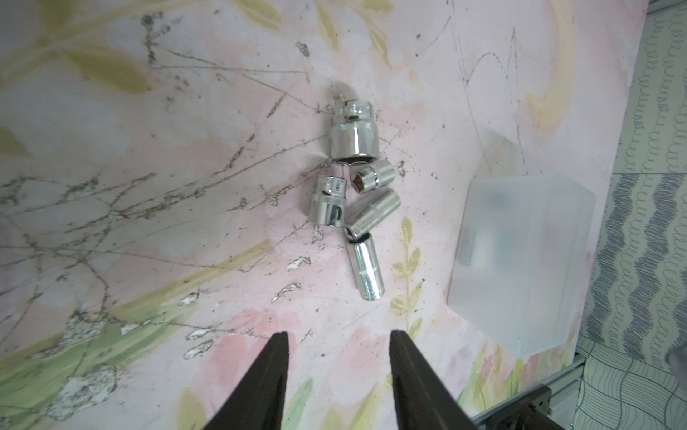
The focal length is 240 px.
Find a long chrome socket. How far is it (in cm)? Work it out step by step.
Pixel: (385, 202)
Endpoints: (345, 234), (395, 192)
Size in the image = √((395 - 345)² + (234 - 192)²) = 65 px
Real size ≈ 5.0 cm
Distance from the camera = focal length · real size / size in the image = 240 · 5.0 / 65 = 18.5 cm
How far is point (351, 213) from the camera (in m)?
0.18
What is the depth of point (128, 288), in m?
0.12
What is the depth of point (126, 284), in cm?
12.1
